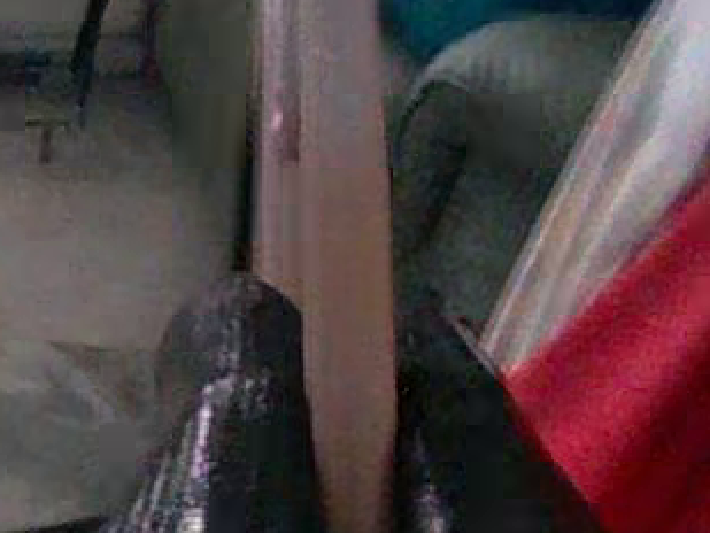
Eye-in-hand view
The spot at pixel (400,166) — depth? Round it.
about 28 inches

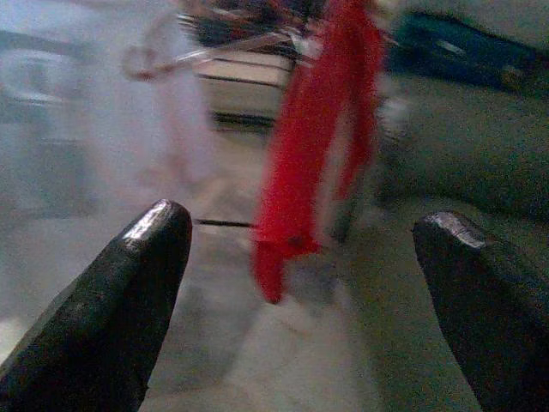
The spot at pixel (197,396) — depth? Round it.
about 30 inches

